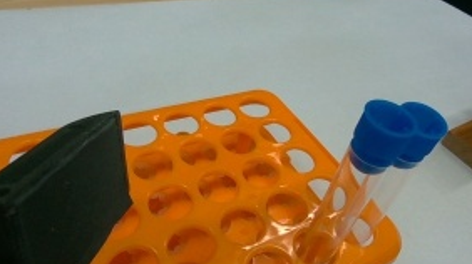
- The orange rack at (x=231, y=166): which way does the blue cap at (x=385, y=126) have to move to get there, right or left?
= left
- Is the blue cap at (x=385, y=126) too wide for the jaws at an opening of 40 millimetres? (yes/no)
= No.
- Using the orange rack at (x=231, y=166) as the origin, is the blue cap at (x=385, y=126) up or down along the image's vertical axis?
= up
- Hey, can you tell me whether the orange rack at (x=231, y=166) is closer to the camera or farther from it than the blue cap at (x=385, y=126)?
= farther
